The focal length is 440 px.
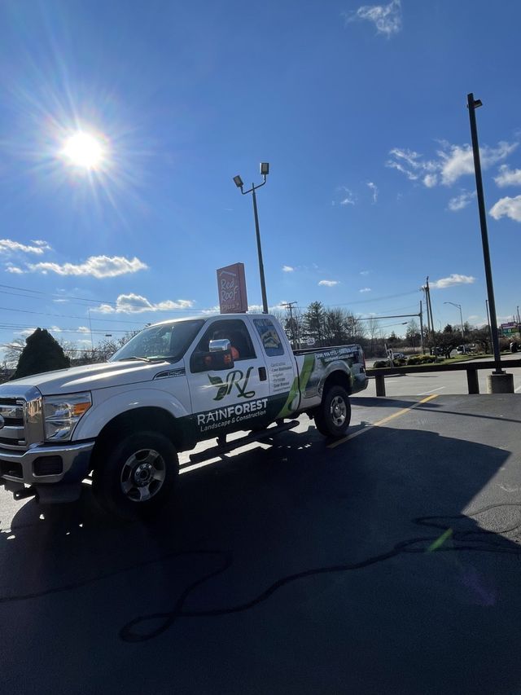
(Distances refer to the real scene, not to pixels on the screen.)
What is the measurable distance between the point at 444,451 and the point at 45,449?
5.07m

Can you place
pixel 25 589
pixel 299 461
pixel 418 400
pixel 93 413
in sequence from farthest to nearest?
pixel 418 400, pixel 299 461, pixel 93 413, pixel 25 589

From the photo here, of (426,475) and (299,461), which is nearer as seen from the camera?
(426,475)

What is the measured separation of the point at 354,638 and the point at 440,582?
839mm

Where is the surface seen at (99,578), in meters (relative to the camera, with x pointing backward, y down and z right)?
(-3.37, 1.77, -1.23)

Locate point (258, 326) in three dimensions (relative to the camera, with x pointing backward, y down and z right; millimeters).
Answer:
(-6301, -303, -29)

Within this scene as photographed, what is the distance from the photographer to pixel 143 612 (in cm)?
287

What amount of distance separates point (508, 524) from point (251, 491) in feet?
8.56

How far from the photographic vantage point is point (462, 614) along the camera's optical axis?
2.60 metres

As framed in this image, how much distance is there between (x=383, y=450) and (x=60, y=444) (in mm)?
4439

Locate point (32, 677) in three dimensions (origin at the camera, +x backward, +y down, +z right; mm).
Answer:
(-2350, 1761, -1220)

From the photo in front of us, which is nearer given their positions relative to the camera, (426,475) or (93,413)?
(93,413)

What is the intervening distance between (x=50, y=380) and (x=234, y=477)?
2.71 m

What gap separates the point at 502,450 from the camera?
6.03 meters

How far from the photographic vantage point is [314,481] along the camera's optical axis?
5.26m

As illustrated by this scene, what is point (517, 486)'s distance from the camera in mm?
4637

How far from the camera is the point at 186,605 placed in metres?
2.88

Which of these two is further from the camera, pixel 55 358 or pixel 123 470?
pixel 55 358

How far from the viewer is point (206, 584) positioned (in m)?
3.13

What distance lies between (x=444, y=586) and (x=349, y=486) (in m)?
2.09

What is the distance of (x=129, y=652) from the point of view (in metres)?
2.48

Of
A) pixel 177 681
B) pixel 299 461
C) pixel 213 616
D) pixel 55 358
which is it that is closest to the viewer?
pixel 177 681

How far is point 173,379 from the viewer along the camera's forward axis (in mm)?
4773
